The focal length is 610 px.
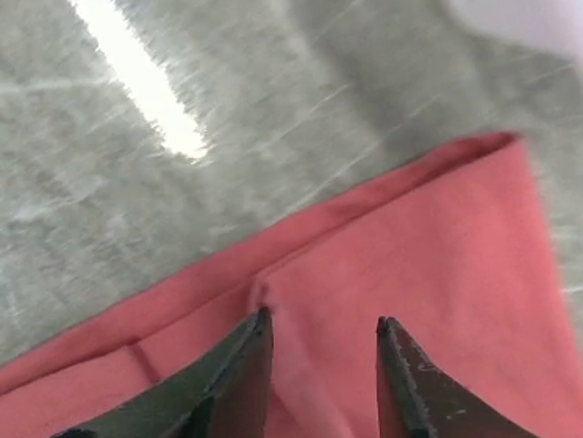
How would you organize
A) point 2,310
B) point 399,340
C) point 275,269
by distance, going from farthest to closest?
point 275,269 → point 2,310 → point 399,340

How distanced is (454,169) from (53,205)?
13.7cm

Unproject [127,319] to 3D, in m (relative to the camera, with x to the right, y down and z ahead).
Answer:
(-0.052, 0.033, 0.200)

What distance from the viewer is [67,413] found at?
7.72 inches

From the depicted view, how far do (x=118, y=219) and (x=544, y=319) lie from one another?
0.564 feet

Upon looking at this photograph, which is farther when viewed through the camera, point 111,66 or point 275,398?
point 275,398

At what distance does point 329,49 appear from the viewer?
0.210 meters

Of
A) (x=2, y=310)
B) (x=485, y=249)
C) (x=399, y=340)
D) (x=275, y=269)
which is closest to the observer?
(x=399, y=340)

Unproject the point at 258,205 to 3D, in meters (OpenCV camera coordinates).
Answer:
(-0.011, -0.004, 0.208)

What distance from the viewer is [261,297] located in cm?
21.1

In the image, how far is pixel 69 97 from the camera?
190 millimetres

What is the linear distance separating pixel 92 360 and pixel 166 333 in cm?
2.4

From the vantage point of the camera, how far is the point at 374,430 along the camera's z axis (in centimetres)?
22.8

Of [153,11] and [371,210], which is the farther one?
[371,210]

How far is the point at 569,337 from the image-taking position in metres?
0.250

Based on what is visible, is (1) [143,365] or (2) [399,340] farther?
(1) [143,365]

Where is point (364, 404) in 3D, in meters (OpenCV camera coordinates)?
(0.028, 0.070, 0.226)

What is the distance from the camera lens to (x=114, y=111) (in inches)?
7.62

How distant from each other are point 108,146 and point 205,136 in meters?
0.030

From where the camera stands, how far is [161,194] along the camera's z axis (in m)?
0.200

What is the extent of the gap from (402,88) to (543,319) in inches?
4.45

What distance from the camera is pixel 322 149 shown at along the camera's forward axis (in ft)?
0.698

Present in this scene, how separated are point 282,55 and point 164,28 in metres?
0.037
